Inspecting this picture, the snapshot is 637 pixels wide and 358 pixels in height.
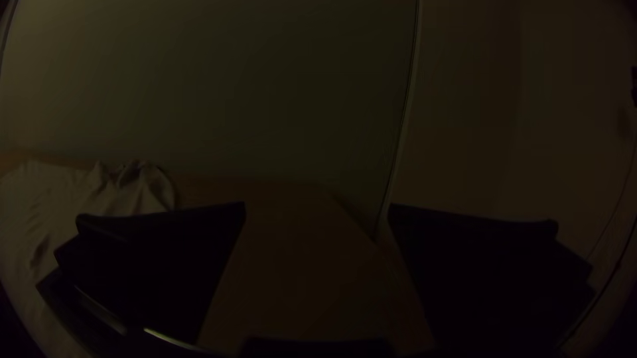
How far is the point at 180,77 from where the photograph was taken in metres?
0.469

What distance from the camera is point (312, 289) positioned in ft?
0.766

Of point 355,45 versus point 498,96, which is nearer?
point 498,96

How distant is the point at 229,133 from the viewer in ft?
1.775

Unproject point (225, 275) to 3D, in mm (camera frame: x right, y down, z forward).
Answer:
(-107, 146, 224)

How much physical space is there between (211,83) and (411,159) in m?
0.618

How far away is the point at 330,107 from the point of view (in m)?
0.619

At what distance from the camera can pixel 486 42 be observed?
399 mm

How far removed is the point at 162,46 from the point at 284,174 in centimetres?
48.2

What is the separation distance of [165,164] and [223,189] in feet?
0.650

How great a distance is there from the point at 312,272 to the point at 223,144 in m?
0.398

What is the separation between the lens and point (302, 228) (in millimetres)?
371

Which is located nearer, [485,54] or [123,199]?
[123,199]

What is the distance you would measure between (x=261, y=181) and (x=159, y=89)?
0.355m

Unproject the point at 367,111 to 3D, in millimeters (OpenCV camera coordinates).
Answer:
(150, -120, 660)

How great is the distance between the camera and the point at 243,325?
16.1cm

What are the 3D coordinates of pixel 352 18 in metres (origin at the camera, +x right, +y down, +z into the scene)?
(0.100, -0.385, 0.574)

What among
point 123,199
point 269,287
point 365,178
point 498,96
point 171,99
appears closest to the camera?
point 269,287

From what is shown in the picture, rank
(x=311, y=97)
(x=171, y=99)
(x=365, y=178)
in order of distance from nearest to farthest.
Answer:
(x=171, y=99) → (x=311, y=97) → (x=365, y=178)

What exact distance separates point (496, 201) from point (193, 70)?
0.777m

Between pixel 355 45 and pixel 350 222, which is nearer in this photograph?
pixel 350 222

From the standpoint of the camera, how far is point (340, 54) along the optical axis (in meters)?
0.590

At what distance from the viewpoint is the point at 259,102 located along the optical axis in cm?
55.1
